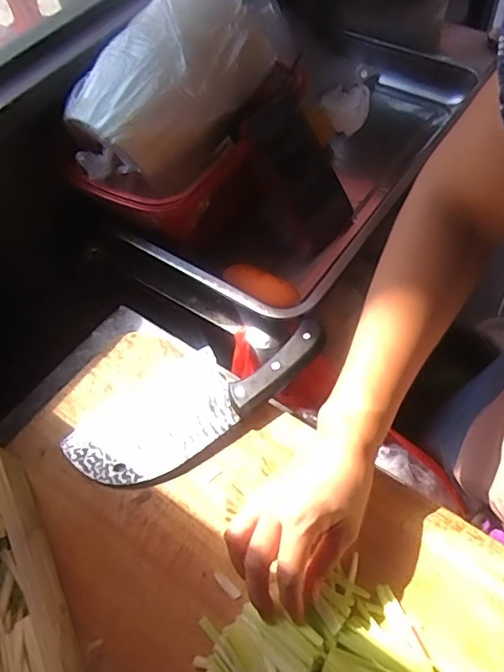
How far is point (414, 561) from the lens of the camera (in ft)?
1.385

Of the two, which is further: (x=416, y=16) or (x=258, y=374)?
(x=416, y=16)

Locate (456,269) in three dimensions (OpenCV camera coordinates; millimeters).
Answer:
(148, -48, 384)

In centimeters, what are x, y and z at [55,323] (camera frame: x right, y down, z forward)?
(-20.5, -1.4, 59.4)

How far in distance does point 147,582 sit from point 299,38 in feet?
1.968

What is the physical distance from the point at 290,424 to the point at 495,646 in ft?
0.733

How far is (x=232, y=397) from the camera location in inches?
19.39

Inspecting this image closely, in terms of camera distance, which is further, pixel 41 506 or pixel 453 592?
pixel 41 506

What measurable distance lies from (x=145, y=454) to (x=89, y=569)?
0.314ft

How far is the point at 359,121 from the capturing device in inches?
29.52

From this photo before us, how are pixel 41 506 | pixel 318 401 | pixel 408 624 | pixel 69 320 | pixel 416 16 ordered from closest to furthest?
pixel 408 624, pixel 41 506, pixel 69 320, pixel 318 401, pixel 416 16

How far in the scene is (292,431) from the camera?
0.485 m

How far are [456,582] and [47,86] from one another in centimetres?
56.5

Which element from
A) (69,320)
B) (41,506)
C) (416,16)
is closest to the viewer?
(41,506)

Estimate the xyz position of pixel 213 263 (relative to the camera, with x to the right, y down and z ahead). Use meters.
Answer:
(-0.046, -0.091, 0.684)

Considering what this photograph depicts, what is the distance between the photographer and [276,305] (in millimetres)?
546

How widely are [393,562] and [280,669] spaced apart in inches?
4.38

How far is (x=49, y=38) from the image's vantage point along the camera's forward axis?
0.555 meters

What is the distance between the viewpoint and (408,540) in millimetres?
429

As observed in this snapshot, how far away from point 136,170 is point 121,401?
0.732ft

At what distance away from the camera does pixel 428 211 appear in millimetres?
368

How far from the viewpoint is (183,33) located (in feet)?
1.687

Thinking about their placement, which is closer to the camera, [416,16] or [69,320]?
[69,320]
